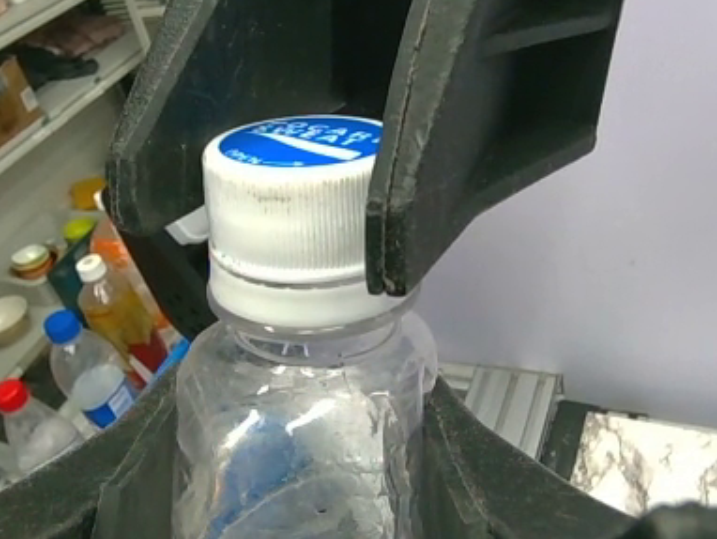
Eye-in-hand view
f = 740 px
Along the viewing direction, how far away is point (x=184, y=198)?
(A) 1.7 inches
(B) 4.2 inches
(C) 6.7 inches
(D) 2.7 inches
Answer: (B) 4.2 inches
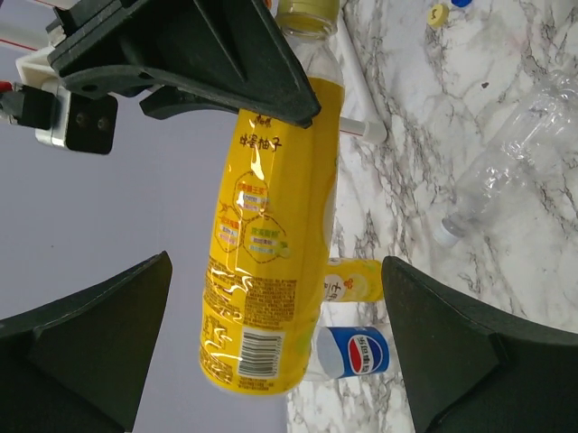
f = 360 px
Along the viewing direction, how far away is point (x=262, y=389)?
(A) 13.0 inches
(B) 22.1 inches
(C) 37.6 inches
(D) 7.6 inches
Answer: (D) 7.6 inches
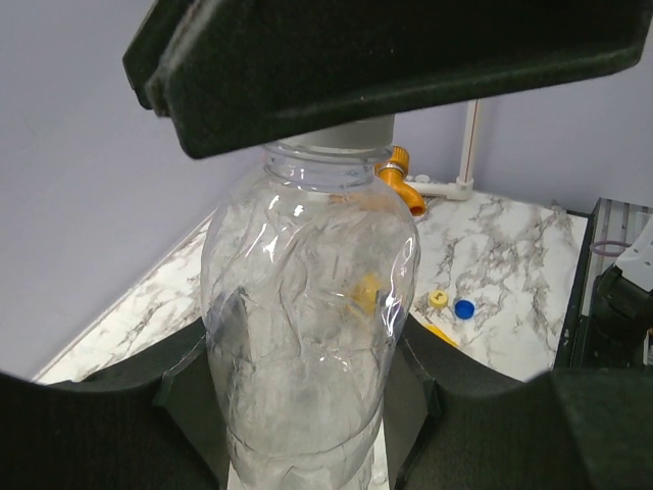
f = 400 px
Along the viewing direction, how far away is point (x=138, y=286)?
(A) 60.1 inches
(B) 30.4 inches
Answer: (B) 30.4 inches
